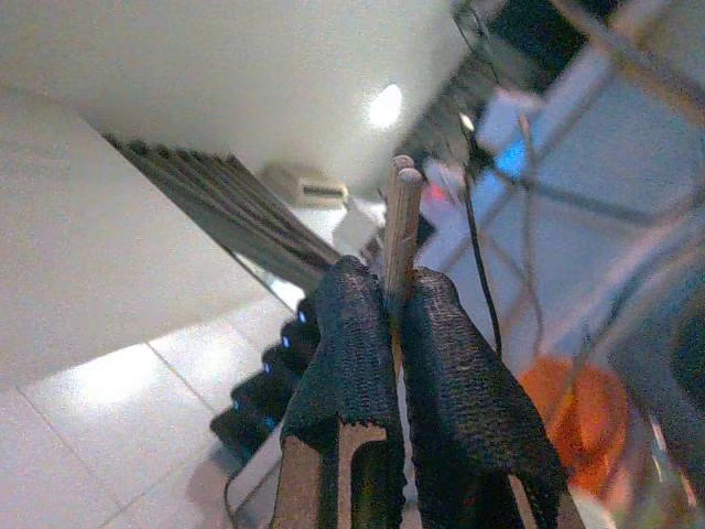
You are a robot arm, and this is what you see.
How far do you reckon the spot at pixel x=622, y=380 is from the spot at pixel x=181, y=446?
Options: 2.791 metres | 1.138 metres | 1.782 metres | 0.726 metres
0.726 metres
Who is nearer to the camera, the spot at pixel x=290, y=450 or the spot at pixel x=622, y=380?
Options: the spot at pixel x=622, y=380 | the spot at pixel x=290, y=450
the spot at pixel x=290, y=450
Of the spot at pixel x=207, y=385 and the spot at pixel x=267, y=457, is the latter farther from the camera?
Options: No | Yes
No
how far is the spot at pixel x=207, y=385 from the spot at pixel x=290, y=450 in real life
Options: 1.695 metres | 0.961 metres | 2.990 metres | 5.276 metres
0.961 metres
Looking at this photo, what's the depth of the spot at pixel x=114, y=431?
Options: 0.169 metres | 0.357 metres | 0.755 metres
0.755 metres
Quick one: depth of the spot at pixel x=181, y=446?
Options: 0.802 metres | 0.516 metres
0.802 metres
